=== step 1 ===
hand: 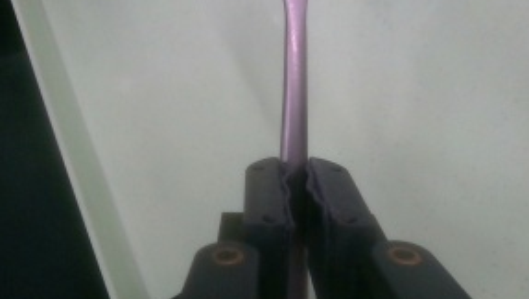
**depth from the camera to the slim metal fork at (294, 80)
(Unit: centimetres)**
Depth: 8.9 cm.

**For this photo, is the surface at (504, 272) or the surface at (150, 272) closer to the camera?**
That's the surface at (504, 272).

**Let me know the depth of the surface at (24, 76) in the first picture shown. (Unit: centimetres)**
The camera is 19.7 cm from the surface at (24, 76) in the first picture shown.

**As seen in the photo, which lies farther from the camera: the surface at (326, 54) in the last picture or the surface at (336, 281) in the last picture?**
The surface at (326, 54) in the last picture, it's more distant.

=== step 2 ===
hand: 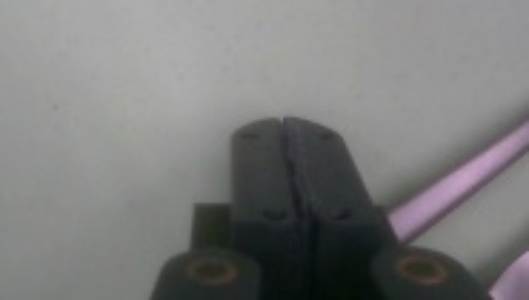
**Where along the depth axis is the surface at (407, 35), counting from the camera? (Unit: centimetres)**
Its depth is about 11.7 cm.

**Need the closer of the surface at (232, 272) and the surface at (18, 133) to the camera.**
The surface at (232, 272), it seems.

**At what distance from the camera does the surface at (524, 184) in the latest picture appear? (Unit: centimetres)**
The surface at (524, 184) in the latest picture sits about 11.9 cm away.

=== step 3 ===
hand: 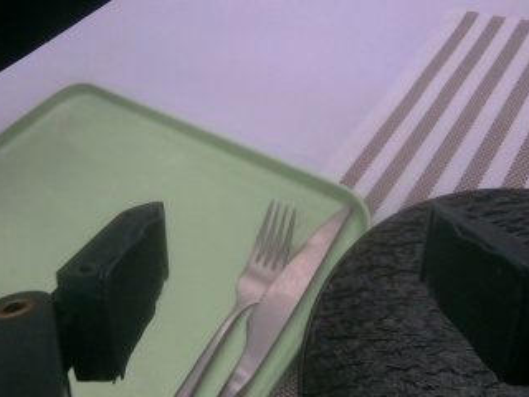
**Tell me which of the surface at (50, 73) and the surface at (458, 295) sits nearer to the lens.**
The surface at (458, 295) is in front.

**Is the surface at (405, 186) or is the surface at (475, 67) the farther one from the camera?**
The surface at (475, 67), by depth.

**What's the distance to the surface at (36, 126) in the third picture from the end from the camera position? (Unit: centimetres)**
The surface at (36, 126) in the third picture from the end sits about 18.8 cm away.

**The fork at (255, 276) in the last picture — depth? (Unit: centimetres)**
22.3 cm from the camera.

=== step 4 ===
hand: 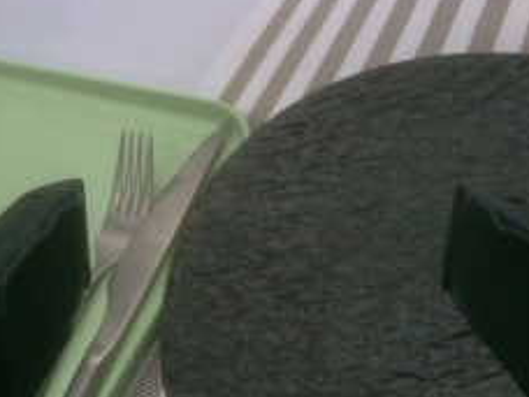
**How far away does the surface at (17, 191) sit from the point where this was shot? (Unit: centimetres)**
Somewhere near 26.9 cm.

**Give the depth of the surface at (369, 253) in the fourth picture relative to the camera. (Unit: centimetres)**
I'd say 19.4 cm.

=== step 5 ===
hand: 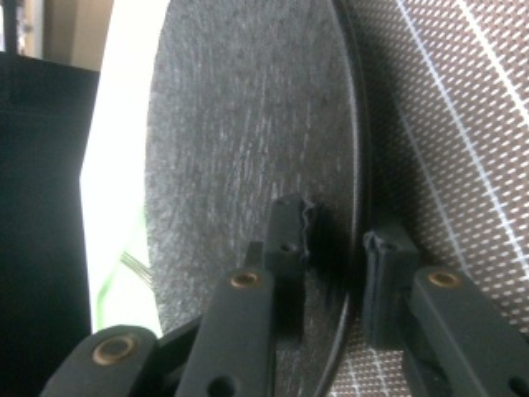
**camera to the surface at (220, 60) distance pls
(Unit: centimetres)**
Somewhere near 16.2 cm.

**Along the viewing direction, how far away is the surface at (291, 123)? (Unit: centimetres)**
The surface at (291, 123) sits about 10.2 cm away.

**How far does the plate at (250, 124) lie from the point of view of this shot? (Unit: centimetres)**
Its depth is about 13.7 cm.

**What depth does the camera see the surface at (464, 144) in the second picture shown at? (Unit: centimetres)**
It's about 11.8 cm away.

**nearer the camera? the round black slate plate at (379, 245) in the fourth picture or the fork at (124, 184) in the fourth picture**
The round black slate plate is in front.

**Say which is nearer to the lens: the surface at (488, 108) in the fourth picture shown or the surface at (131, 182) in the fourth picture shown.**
The surface at (488, 108) in the fourth picture shown, it seems.

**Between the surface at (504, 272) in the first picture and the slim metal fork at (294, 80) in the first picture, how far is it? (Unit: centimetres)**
Estimated: 9.4 cm.

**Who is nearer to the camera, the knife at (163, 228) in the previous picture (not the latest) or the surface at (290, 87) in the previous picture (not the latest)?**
The knife at (163, 228) in the previous picture (not the latest) is closer.

